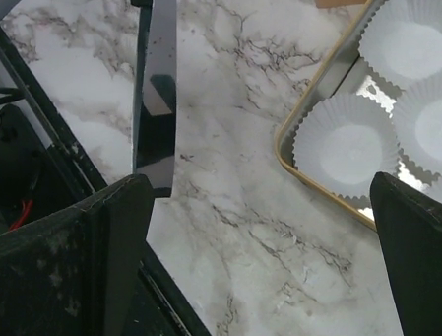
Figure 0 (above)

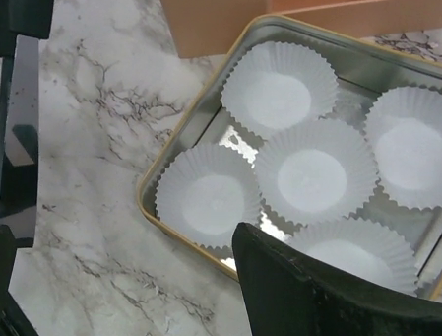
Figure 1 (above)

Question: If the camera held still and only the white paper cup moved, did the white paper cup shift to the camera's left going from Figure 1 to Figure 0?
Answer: No.

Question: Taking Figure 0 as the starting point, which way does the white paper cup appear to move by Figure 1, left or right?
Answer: Left.

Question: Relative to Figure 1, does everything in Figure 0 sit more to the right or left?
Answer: Right.

